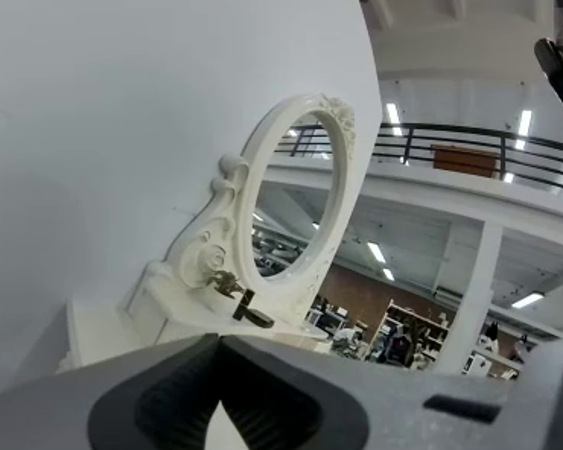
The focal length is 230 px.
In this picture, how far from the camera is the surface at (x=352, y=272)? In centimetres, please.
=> 734.4
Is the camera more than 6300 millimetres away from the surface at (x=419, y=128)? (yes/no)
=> No.
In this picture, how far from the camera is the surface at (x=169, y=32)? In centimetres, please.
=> 33.0
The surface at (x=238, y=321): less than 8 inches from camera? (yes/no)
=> No.
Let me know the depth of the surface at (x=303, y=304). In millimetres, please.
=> 927
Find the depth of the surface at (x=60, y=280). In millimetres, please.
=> 281
